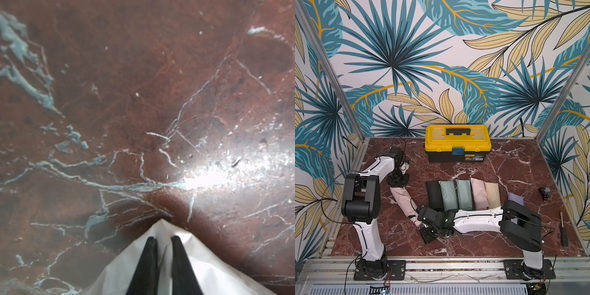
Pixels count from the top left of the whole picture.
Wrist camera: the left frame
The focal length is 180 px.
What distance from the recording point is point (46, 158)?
107mm

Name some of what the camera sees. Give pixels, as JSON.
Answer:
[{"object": "pale fabric", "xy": [211, 272]}]

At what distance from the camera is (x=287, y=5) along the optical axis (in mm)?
73

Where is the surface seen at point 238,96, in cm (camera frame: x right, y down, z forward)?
(4.8, -2.5, 8.8)

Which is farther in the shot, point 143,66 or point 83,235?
point 83,235

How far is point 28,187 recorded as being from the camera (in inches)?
4.51

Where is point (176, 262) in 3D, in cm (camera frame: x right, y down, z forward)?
(1.3, 4.5, 7.4)

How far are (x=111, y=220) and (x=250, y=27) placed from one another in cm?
12.9

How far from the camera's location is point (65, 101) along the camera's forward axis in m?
0.095

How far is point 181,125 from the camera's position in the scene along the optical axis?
9.6 cm

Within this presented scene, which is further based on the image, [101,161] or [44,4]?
[101,161]

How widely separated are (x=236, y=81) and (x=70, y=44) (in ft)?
0.272

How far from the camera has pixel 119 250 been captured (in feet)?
0.427

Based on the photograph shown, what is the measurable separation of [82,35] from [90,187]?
0.254 ft

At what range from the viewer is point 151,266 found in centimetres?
7.3

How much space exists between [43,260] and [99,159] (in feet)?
0.296

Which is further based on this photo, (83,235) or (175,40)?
(83,235)

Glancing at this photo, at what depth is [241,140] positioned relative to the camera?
9.7 cm
